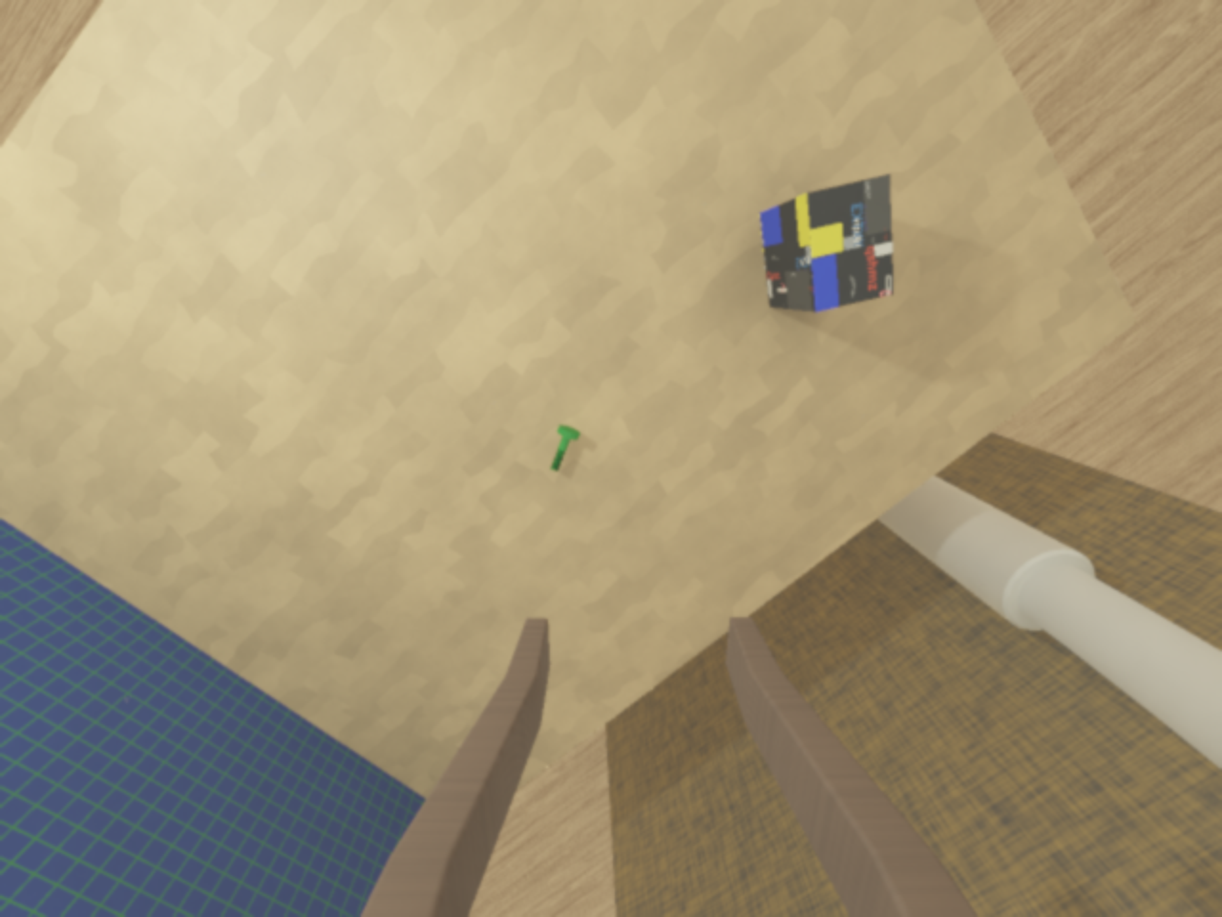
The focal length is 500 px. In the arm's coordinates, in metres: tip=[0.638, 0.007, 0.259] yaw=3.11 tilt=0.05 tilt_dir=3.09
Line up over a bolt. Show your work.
Bolt: at (564, 444)
Going straight down, the gripper lands at: (604, 429)
Gap right in the picture: about -0.034 m
Gap up in the picture: about -0.008 m
Picture right, in the arm's axes = (cos(yaw), sin(yaw)) = (cos(3.11), sin(3.11)) = (-1.000, 0.032)
Picture up, in the arm's axes = (-sin(yaw), cos(yaw)) = (-0.032, -1.000)
Move = gap right * picture right + gap up * picture up = -0.034 * (-1.000, 0.032) + (-0.008) * (-0.032, -1.000) = (0.034, 0.007) m
Goal = tip + move = (0.638, 0.007) + (0.034, 0.007) = (0.672, 0.014) m
Distance to move = sqrt(0.034^2 + 0.007^2) = 0.035 m
Lined up before the move (within 0.02 m)? 0.035 >= 0.02, so no
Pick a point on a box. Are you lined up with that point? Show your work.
Box: at (829, 247)
Going straight down, the gripper lands at: (604, 429)
Gap right in the picture: about 0.136 m
Gap up in the picture: about 0.137 m
Picture right, in the arm's axes = (cos(yaw), sin(yaw)) = (cos(3.11), sin(3.11)) = (-1.000, 0.032)
Picture up, in the arm's axes = (-sin(yaw), cos(yaw)) = (-0.032, -1.000)
Move = gap right * picture right + gap up * picture up = 0.136 * (-1.000, 0.032) + 0.137 * (-0.032, -1.000) = (-0.140, -0.133) m
Goal = tip + move = (0.638, 0.007) + (-0.140, -0.133) = (0.498, -0.126) m
Distance to move = sqrt((-0.140)^2 + (-0.133)^2) = 0.193 m
Lined up (within 0.02 m)? 0.193 >= 0.02, so no
